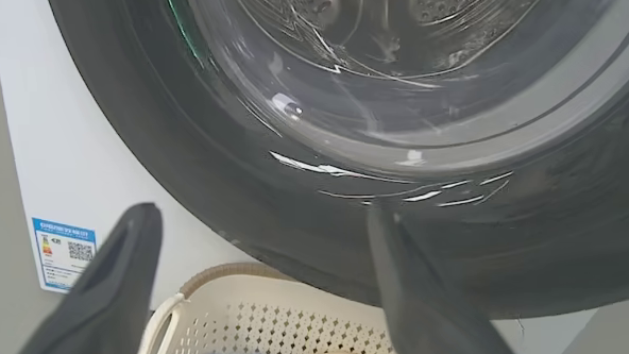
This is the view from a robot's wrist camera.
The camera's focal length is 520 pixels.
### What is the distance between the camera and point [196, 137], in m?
Around 0.418 meters.

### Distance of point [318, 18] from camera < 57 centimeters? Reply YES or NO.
YES

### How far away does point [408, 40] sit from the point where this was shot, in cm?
Roughly 42.0 centimeters.

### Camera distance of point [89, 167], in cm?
47.4 centimeters or so.

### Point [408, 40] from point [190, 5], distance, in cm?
Approximately 17.3 centimeters.

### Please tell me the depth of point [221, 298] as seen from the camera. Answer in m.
The depth is 0.538 meters.

